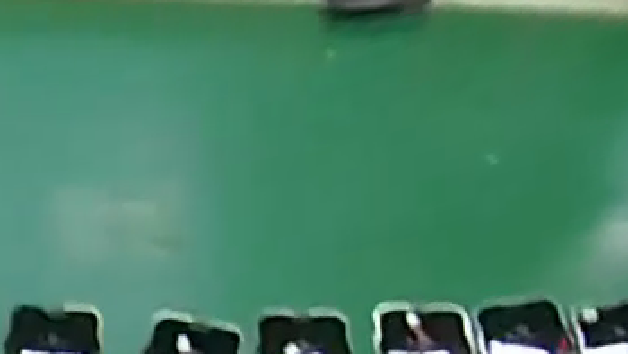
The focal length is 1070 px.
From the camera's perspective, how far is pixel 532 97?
2.241ft

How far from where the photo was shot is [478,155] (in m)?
0.685

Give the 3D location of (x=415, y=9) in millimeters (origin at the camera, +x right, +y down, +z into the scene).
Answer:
(67, -113, 753)

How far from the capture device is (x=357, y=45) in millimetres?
736

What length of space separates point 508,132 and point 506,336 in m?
0.196

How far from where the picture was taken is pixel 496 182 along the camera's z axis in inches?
26.84

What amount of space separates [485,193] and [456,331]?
7.04 inches

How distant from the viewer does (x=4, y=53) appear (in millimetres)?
735

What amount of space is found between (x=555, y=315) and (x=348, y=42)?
27.8 centimetres

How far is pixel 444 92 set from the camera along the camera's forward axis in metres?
0.698

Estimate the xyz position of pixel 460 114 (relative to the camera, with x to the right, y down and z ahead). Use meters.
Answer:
(0.089, -0.039, 0.692)

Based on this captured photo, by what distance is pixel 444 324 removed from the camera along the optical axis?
522mm

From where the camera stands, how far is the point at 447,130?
0.691 metres

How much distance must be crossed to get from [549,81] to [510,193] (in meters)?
0.072

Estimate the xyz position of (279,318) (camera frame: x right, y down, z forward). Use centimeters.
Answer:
(-1.6, 6.5, 48.8)

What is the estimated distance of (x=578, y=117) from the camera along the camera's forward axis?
698mm
